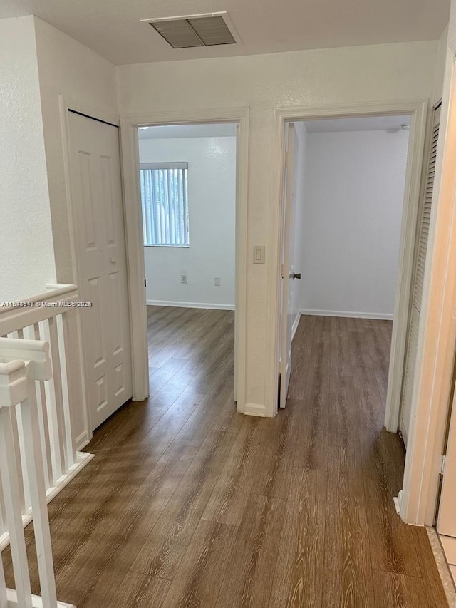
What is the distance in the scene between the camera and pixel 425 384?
186 cm

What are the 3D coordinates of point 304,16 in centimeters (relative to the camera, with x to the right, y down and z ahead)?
(37, -140, 204)

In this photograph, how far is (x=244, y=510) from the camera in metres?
2.09

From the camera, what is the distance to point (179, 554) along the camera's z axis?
5.98ft

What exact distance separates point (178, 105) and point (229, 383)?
7.14 feet

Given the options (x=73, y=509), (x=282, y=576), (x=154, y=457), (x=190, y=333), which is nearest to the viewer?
(x=282, y=576)

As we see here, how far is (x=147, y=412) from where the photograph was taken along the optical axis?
309cm

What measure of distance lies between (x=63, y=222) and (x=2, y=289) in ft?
1.71

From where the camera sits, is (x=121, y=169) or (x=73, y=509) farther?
(x=121, y=169)

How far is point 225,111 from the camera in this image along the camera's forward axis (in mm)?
2645

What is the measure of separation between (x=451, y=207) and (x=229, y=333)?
138 inches

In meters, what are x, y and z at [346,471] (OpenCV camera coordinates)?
(0.68, 0.96, 2.41)

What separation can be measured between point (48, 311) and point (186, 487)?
1172 mm

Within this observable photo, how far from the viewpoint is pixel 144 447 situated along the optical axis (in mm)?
2637

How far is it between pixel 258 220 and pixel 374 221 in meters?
3.35

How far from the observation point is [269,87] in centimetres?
258

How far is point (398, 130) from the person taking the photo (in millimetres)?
5297

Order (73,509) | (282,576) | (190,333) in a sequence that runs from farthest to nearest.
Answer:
(190,333) → (73,509) → (282,576)

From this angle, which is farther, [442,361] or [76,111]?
[76,111]

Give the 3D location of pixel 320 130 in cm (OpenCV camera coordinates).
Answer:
(117, -221, 534)

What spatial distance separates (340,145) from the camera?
5.51 metres

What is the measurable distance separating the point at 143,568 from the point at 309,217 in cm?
485
